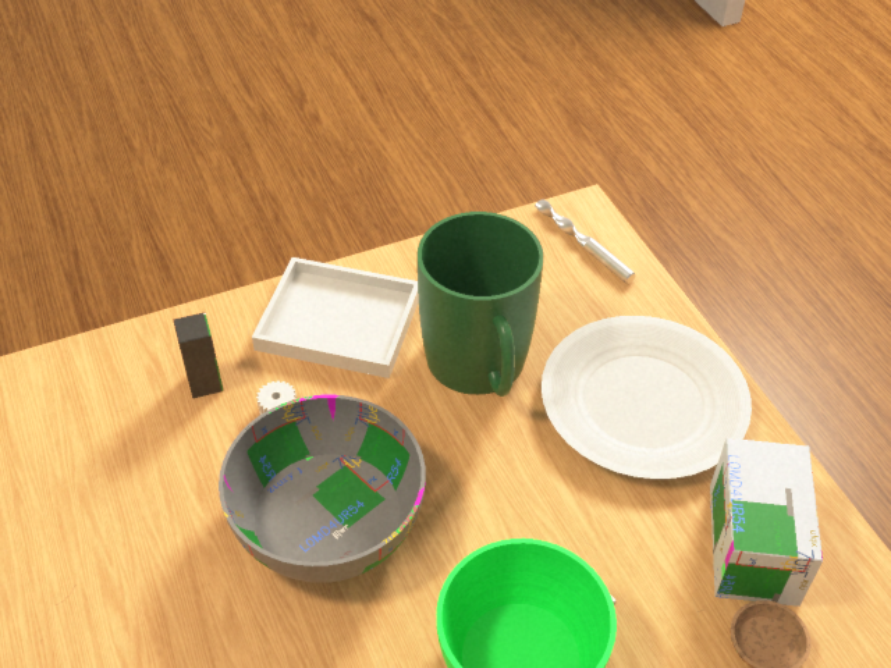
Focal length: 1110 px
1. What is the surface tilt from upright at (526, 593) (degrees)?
23 deg.
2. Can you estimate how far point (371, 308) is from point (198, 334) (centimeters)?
17.0cm.
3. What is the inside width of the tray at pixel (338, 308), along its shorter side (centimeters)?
9.1cm.
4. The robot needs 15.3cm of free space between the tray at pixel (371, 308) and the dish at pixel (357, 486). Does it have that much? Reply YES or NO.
NO.
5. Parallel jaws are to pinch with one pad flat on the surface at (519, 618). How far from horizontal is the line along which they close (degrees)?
90 deg.
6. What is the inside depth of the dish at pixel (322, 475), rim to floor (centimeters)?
5.0cm.
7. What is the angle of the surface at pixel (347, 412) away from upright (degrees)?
9 deg.
